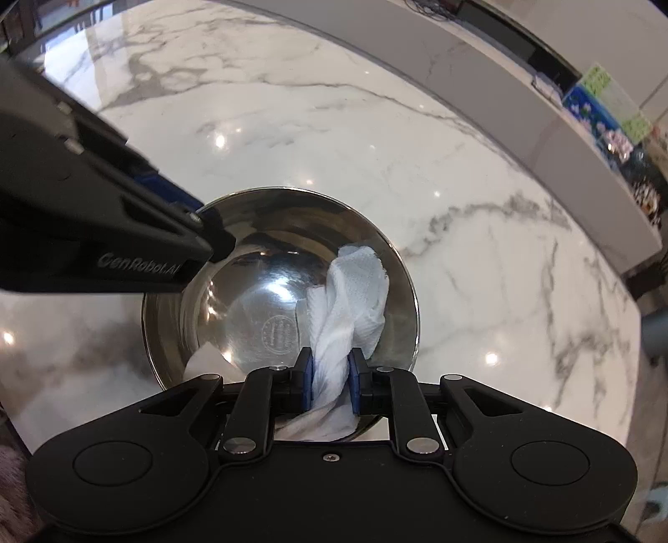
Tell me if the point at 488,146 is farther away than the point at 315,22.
nope

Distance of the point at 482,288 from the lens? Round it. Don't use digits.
twenty-six centimetres

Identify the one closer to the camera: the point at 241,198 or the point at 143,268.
the point at 143,268

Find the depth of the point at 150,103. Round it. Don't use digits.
twenty-five centimetres

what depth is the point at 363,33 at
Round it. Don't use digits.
one hundred seven centimetres

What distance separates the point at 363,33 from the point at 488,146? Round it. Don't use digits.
one hundred seventeen centimetres

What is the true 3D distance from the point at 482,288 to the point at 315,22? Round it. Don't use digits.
one hundred fifty-four centimetres

